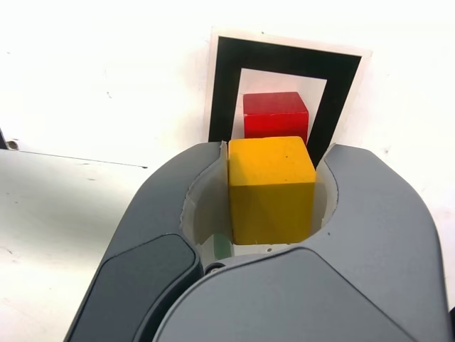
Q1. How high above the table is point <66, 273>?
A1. Approximately 0 millimeters

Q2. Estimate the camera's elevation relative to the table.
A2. Approximately 201 millimeters

